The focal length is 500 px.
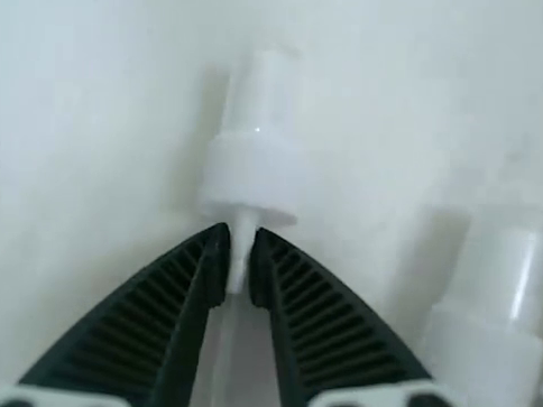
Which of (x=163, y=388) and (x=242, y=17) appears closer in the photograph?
(x=163, y=388)

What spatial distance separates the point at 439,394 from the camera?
0.252ft

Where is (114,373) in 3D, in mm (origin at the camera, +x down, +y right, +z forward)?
(28, -26, 84)

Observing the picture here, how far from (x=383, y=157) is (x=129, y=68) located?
80mm

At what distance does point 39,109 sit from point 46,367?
0.09m

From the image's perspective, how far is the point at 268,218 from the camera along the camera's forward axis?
13.0 cm

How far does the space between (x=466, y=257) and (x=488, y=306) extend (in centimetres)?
1.3

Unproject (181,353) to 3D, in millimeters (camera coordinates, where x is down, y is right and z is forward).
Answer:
(29, -18, 99)

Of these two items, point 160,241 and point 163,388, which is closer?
point 163,388

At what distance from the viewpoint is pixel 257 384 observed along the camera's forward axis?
0.13 m

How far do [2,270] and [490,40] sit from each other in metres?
0.15

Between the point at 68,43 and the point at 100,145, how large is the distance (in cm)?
3.8

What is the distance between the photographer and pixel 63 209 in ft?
0.47

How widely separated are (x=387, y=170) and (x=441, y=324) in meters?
0.04

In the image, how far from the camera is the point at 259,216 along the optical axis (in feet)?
0.42

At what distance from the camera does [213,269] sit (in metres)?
0.12

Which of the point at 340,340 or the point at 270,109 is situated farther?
the point at 270,109

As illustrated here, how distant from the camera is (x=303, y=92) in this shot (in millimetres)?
145

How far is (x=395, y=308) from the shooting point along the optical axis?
0.13 m

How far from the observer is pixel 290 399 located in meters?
0.09

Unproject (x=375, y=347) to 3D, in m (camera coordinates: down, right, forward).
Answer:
(0.026, 0.019, 0.092)
